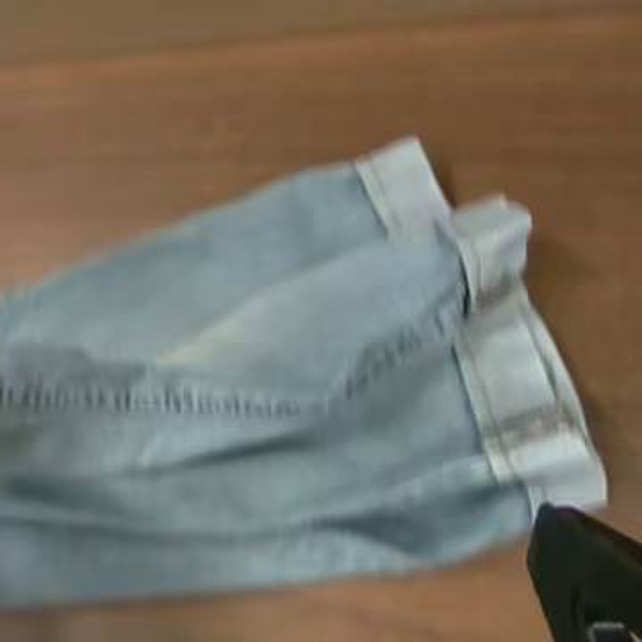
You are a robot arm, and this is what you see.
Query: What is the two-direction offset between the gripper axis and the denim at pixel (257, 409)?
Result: left 0.5 cm and down 7.7 cm
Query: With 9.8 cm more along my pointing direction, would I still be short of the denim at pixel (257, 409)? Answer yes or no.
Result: yes
